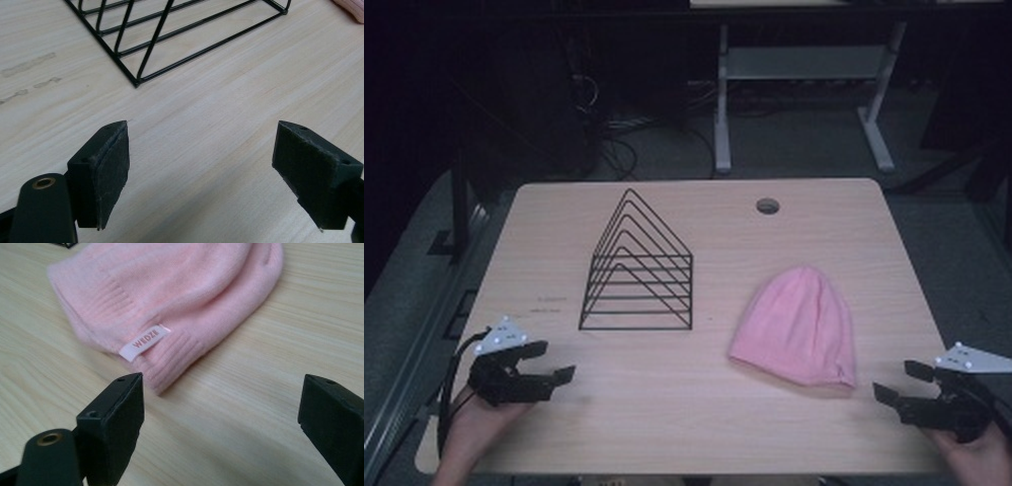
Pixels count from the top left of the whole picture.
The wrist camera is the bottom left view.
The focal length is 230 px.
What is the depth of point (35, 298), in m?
0.242
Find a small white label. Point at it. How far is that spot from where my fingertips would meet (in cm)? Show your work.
Where the fingertips would meet: at (216, 383), depth ≈ 11.2 cm
Small white label: at (145, 341), depth ≈ 14.9 cm
Ahead = object depth − fingertip depth = 14.9 − 11.2 = 3.7 cm
Right of the fingertips ≈ -4.4 cm
Down from the fingertips ≈ -2.5 cm
Straight-line distance = √(ahead² + right² + down²) = √(3.7² + (-4.4)² + (-2.5)²) = 6.3 cm
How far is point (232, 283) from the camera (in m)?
0.179
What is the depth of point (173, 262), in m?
0.184
